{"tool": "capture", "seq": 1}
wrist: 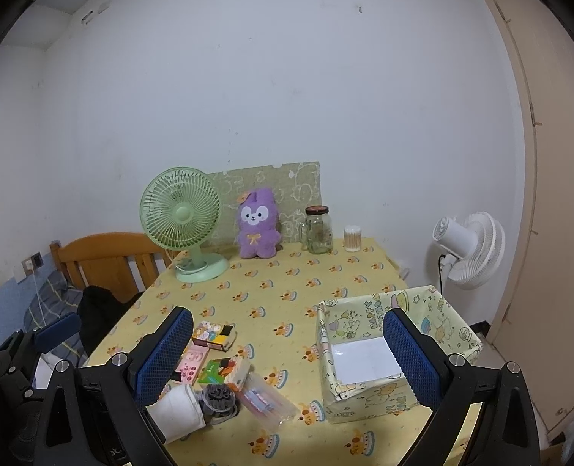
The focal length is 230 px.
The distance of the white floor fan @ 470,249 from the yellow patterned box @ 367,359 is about 24.0 inches.
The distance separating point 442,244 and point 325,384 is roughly 26.5 inches.
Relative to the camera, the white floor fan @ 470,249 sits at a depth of 24.3 inches.
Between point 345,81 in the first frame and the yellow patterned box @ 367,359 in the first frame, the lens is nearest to the yellow patterned box @ 367,359 in the first frame.
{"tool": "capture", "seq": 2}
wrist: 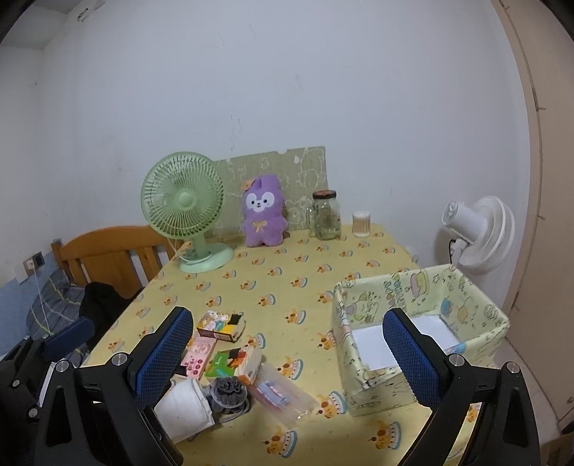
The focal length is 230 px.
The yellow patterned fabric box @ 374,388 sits 6.5 inches from the camera.
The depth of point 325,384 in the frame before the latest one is 8.3 inches.
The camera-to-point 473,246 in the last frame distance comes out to 24.1 inches.
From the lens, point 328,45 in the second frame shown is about 23.4 inches away.
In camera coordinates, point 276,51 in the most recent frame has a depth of 24.0 inches.
